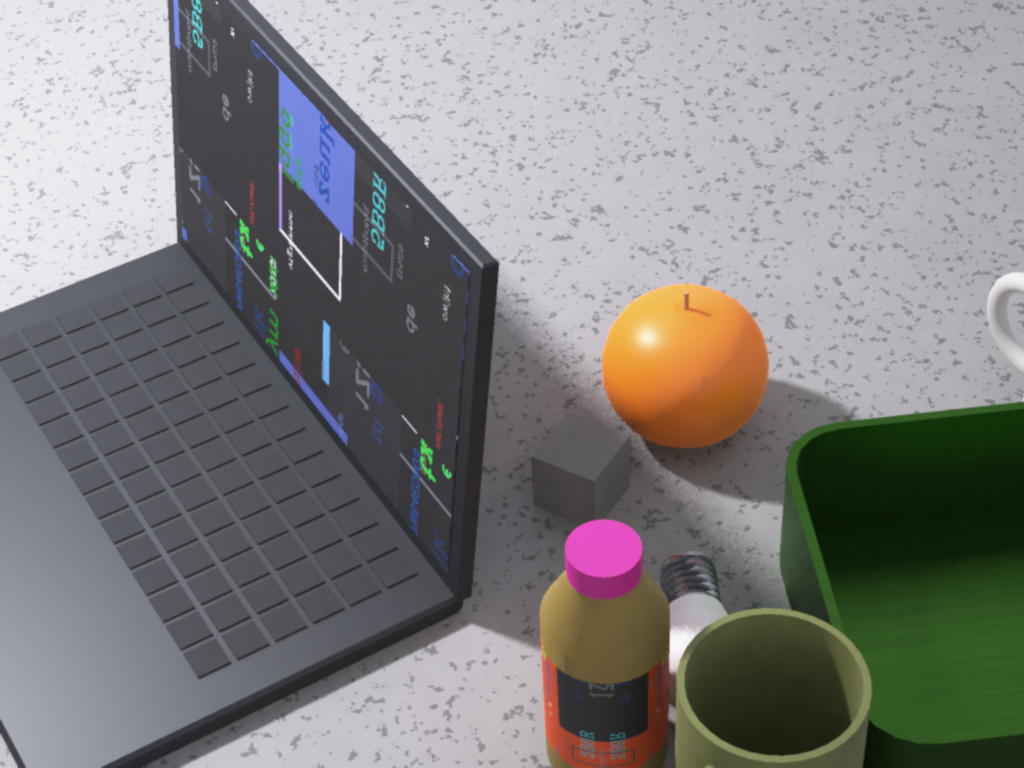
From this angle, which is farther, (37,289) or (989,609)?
(37,289)

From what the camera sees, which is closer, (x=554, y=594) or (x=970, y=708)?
(x=554, y=594)

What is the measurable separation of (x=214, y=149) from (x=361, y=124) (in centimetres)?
17.2

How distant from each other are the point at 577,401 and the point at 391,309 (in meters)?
0.17

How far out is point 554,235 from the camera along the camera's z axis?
3.711ft

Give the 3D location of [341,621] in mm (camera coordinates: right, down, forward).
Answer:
(-77, 107, 920)

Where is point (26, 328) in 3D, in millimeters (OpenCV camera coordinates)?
(-256, -29, 1074)

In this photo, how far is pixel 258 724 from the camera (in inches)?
35.25

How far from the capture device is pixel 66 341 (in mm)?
1066

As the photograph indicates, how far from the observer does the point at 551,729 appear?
2.796 ft

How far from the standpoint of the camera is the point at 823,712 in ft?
2.71

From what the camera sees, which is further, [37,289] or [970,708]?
[37,289]

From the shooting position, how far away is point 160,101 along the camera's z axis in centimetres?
124.0

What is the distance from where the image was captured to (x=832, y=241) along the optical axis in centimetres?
111.7

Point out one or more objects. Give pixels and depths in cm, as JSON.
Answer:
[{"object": "laptop", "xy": [239, 423], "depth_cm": 101.5}, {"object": "block", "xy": [580, 470], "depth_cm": 95.2}]

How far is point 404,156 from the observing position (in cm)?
118.9

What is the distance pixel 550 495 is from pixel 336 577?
0.11 metres

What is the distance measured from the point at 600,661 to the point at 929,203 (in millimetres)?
444
